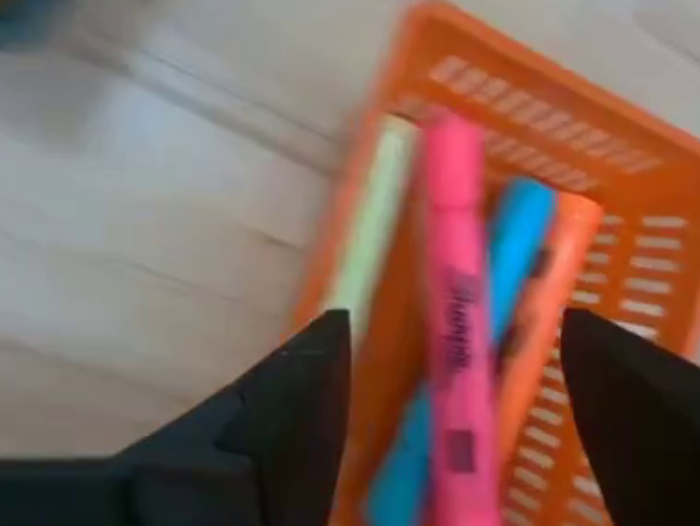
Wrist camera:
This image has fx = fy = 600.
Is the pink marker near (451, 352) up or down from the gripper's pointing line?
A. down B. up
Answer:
A
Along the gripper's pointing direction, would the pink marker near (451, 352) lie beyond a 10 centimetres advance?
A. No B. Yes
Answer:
A
